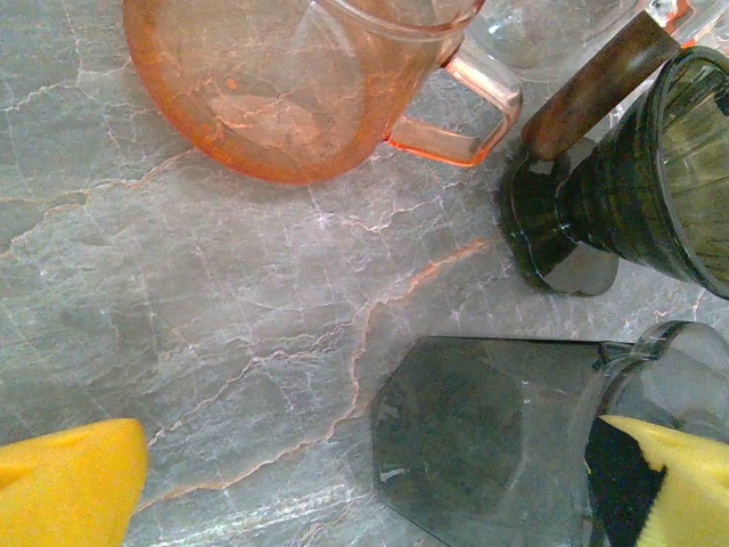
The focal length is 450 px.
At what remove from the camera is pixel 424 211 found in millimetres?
210

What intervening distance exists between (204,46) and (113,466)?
5.83 inches

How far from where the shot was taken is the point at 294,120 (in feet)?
0.575

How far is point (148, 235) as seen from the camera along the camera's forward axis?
0.153m

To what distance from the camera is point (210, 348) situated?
0.520 feet

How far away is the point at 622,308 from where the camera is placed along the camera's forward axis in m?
0.275

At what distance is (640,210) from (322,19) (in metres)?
0.137

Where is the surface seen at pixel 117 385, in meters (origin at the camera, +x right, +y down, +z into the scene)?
(-0.078, 0.036, 0.144)

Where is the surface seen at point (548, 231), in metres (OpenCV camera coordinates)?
(0.099, -0.022, 0.233)

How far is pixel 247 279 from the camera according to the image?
0.549 feet

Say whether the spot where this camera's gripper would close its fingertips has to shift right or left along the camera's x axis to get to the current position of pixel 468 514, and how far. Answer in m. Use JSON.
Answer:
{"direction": "right", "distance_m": 0.032}

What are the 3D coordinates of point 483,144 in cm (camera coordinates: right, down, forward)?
(4.5, -4.7, 15.9)

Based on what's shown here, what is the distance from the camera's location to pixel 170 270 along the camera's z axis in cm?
15.5

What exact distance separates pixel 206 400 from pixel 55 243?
0.070m

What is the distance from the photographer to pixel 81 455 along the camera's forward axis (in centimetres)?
7.5

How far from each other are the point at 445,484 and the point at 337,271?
89 millimetres

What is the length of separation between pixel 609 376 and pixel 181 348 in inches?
5.15

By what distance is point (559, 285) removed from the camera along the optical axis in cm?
23.6

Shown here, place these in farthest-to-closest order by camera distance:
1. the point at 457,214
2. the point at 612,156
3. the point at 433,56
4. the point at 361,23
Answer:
1. the point at 457,214
2. the point at 612,156
3. the point at 433,56
4. the point at 361,23

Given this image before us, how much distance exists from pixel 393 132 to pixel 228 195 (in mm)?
68

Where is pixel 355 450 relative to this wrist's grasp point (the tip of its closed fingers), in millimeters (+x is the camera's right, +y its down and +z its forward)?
(-2, 36, 87)

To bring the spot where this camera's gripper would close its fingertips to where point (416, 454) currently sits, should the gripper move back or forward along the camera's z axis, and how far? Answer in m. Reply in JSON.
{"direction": "forward", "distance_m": 0.068}

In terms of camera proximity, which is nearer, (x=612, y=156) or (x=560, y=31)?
(x=612, y=156)

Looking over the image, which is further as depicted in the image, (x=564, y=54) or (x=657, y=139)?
(x=564, y=54)

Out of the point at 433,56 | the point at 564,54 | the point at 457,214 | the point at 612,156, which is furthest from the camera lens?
the point at 564,54

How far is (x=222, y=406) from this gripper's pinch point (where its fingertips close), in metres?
0.082

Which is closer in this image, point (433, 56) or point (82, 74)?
point (433, 56)
